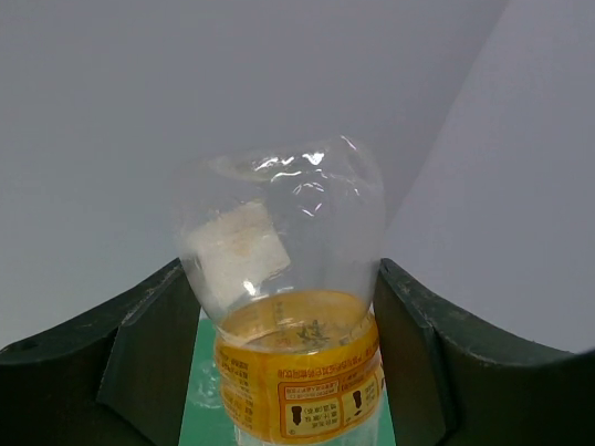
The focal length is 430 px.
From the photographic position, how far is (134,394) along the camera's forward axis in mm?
90

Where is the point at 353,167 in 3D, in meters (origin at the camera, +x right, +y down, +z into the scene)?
(0.076, -0.075, 0.588)

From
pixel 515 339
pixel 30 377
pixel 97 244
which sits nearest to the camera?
pixel 30 377

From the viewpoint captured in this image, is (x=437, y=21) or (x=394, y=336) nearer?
(x=394, y=336)

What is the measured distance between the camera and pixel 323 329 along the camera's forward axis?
13.5 centimetres

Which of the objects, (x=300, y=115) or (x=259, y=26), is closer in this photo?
(x=259, y=26)

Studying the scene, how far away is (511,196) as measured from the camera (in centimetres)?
56.1

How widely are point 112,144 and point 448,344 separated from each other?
38.0cm

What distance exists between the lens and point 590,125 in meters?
0.483

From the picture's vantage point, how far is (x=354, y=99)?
0.515 meters

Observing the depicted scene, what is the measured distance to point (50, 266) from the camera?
43.2 centimetres

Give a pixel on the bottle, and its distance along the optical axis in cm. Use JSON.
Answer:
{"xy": [299, 373], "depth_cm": 12.4}

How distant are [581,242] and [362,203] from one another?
280 mm

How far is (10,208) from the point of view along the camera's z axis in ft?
1.235

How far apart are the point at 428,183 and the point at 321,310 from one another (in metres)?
0.564

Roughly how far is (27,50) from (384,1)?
339 mm

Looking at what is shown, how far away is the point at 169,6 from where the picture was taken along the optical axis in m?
0.344

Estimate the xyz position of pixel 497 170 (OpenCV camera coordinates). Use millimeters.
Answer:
(269, -70, 574)
